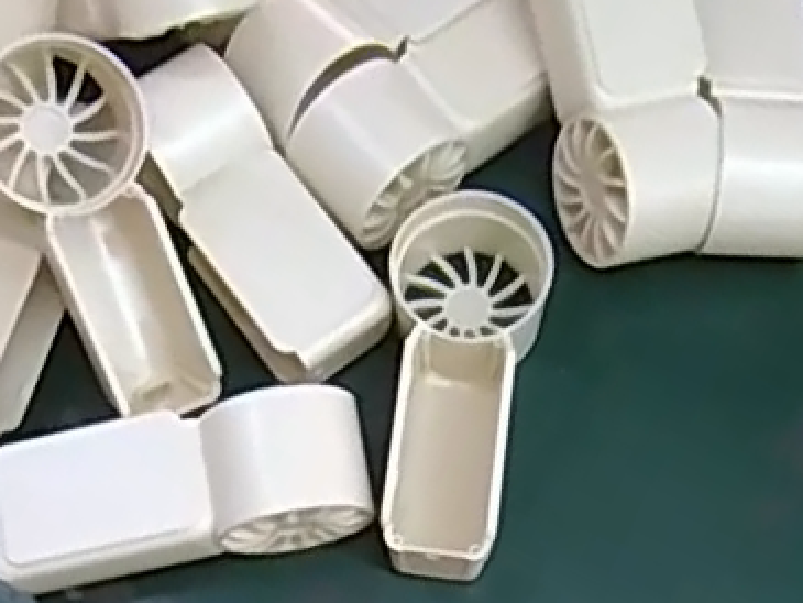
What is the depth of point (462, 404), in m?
0.303
